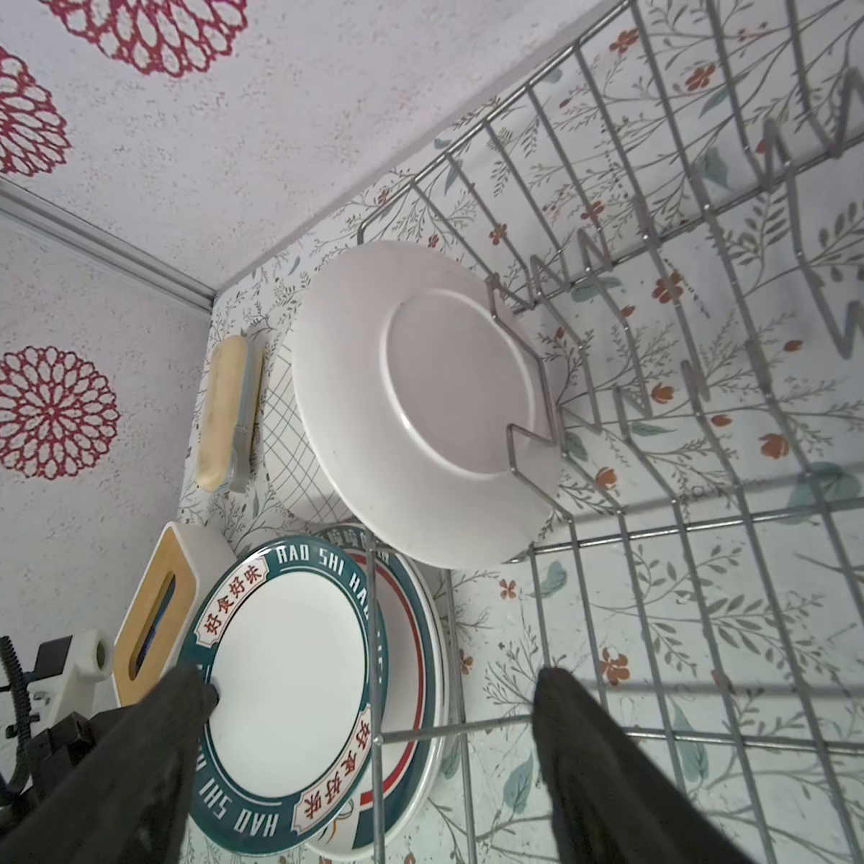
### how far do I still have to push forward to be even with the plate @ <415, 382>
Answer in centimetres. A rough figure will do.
15 centimetres

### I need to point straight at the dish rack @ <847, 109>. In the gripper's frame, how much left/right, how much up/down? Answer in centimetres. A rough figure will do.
Right 24 centimetres / up 11 centimetres

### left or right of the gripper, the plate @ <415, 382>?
Right

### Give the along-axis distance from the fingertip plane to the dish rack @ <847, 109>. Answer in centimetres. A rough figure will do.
22 centimetres

